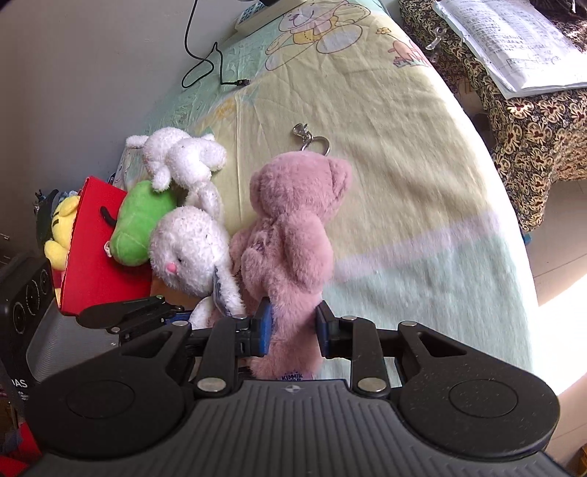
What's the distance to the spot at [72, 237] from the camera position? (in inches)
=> Around 10.1 in.
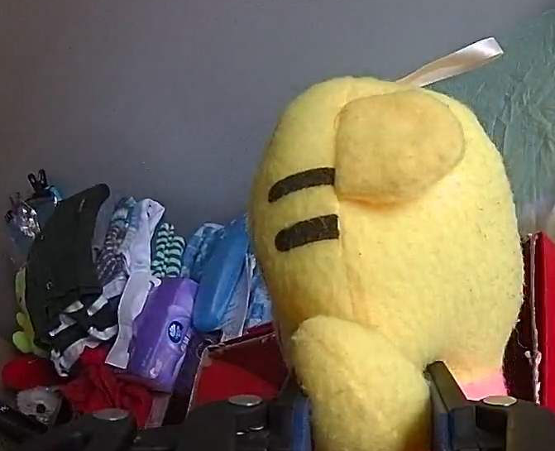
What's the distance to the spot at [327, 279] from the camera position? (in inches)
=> Around 5.0 in.
